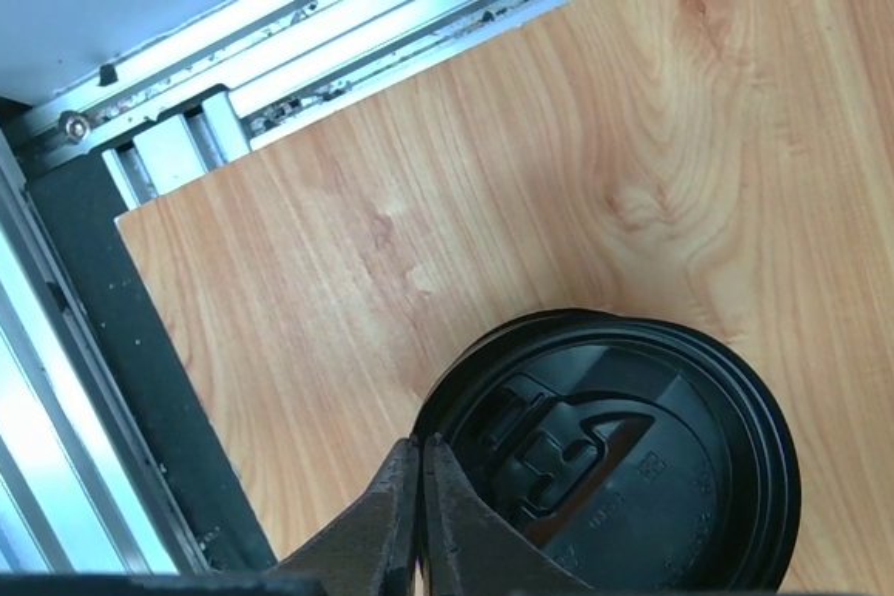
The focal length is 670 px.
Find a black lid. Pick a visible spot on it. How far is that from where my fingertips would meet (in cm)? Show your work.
Where the fingertips would meet: at (421, 455), depth ≈ 14.9 cm
Black lid: at (609, 420), depth ≈ 16.0 cm
Ahead = object depth - fingertip depth = 16.0 - 14.9 = 1.1 cm
Right of the fingertips ≈ 4.5 cm
Down from the fingertips ≈ -0.7 cm
Distance = √(ahead² + right² + down²) = √(1.1² + 4.5² + (-0.7)²) = 4.7 cm
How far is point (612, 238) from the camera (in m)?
0.22
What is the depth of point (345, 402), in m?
0.24
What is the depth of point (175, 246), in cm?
23.3
